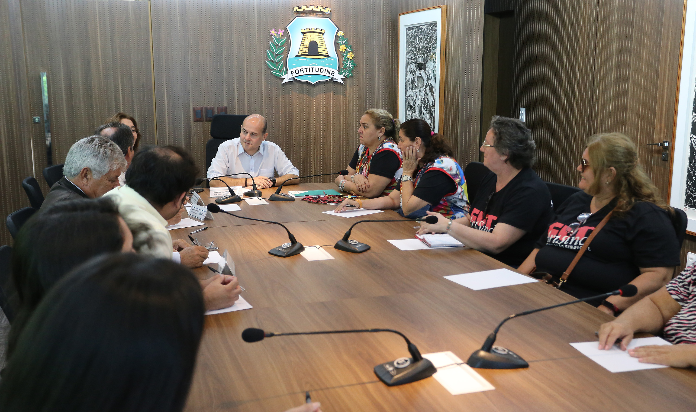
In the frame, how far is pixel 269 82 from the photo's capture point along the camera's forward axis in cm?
578

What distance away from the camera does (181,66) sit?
5.48 m

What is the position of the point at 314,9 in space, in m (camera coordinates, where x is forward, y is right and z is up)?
(5.75, -0.36, 2.08)

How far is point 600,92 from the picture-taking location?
4.74 m

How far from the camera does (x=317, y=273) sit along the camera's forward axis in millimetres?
2191

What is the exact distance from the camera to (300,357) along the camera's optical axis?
144 cm

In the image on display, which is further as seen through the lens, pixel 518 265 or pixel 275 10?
pixel 275 10

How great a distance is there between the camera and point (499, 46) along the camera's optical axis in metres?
6.11

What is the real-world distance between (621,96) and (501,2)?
2153 millimetres

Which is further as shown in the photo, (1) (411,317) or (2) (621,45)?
(2) (621,45)

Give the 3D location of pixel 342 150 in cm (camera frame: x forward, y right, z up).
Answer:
(614, -6, 63)

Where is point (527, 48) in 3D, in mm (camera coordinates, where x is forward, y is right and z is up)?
(5777, 1916, 1678)

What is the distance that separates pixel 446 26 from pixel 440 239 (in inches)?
126

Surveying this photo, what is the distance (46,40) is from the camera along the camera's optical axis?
16.8 feet

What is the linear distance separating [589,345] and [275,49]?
16.0 ft

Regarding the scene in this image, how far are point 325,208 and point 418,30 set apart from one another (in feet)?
9.04

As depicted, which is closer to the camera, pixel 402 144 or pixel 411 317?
pixel 411 317

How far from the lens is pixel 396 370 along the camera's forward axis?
4.37 feet

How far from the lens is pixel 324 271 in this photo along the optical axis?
2213 millimetres

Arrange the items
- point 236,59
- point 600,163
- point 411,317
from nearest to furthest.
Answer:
point 411,317 < point 600,163 < point 236,59

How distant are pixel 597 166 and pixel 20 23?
16.9 feet

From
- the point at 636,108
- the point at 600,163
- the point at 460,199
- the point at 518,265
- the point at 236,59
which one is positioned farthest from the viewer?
the point at 236,59

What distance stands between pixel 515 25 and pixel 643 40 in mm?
1974
